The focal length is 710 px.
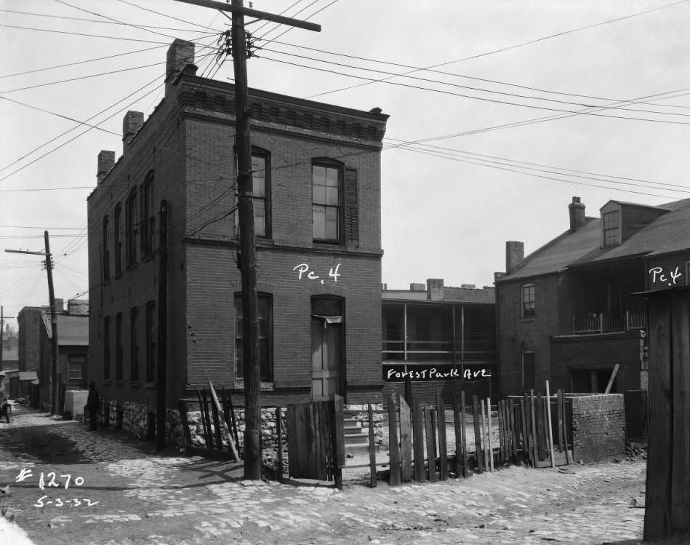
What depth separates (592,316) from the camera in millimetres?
34750

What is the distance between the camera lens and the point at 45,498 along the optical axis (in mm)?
11438

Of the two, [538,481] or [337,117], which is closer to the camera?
[538,481]

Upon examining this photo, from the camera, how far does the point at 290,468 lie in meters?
13.3

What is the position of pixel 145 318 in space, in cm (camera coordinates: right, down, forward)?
(-615, 141, 2195)

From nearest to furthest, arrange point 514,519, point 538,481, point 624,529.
1. point 624,529
2. point 514,519
3. point 538,481

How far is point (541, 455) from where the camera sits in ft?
54.4

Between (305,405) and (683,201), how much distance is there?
2924 centimetres

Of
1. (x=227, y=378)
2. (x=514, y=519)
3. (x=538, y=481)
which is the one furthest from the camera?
(x=227, y=378)

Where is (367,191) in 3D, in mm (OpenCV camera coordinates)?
(654, -2342, 20703)

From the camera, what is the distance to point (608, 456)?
18.3 metres

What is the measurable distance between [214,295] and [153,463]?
14.8 feet

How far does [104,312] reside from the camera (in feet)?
91.8

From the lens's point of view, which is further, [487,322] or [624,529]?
[487,322]

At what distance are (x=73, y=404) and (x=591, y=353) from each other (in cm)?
2422

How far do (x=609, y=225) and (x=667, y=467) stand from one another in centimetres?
2890

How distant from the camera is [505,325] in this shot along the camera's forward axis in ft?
129

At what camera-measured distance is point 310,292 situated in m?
19.5

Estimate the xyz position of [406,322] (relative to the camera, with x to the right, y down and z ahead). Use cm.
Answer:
(322, 265, 3762)

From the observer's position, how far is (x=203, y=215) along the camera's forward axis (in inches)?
715

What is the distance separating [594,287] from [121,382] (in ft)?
77.0

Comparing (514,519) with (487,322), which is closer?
(514,519)

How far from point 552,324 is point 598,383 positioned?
4310mm
